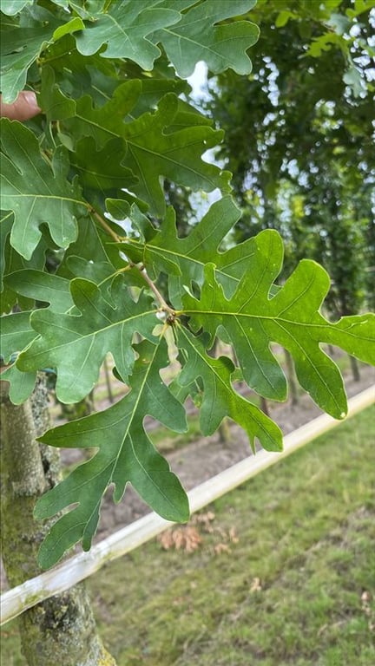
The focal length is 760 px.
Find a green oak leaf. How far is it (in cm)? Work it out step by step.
Location: (116, 458)
Edge pixels: (45, 567), (165, 343)
Apparent span = √((165 - 45)² + (567 - 343)²) = 254 px
Real span ≈ 15.0 cm
Depth = focal length × real span / apparent span = 760 × 15.0 / 254 = 44.9 cm
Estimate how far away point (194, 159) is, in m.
0.521
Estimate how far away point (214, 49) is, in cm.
45.8
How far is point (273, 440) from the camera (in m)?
0.433
